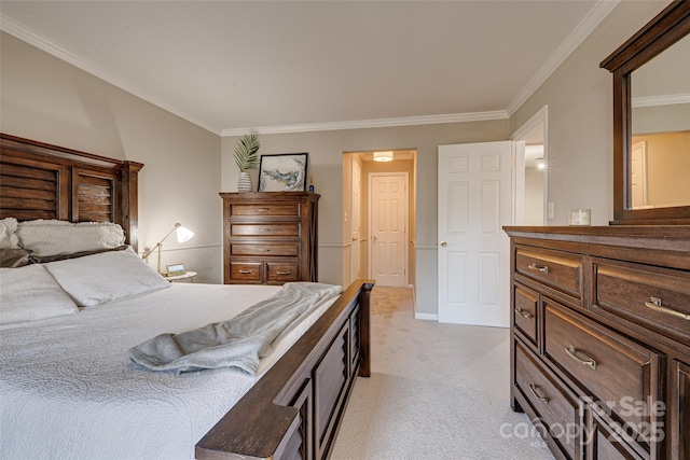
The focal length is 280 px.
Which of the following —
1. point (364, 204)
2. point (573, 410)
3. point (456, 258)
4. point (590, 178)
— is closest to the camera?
point (573, 410)

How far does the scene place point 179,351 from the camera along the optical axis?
3.17 ft

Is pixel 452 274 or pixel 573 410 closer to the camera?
pixel 573 410

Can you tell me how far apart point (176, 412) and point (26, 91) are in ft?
8.77

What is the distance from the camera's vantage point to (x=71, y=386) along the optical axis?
82 centimetres

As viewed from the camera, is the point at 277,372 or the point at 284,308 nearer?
the point at 277,372

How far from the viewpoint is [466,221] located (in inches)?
137

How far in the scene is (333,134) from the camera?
3895 mm

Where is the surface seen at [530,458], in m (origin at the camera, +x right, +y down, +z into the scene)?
(0.96, 1.18, 1.46)

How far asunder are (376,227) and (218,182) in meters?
3.07

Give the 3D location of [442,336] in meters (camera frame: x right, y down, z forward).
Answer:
(1.06, 1.16, 3.08)

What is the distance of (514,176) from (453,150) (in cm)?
76

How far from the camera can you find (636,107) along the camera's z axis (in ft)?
4.59

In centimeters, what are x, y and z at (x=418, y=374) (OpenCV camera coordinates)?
(60, 116, 229)

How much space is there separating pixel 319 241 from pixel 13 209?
9.19 feet

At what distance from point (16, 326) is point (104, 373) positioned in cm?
85

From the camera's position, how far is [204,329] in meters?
1.16

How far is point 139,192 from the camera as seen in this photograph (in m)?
2.83

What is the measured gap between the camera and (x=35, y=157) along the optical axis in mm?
1981

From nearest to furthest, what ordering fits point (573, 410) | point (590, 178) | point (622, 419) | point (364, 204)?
point (622, 419)
point (573, 410)
point (590, 178)
point (364, 204)

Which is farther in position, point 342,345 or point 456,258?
point 456,258

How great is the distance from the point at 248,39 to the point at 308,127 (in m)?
1.83

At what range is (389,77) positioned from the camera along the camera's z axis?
104 inches
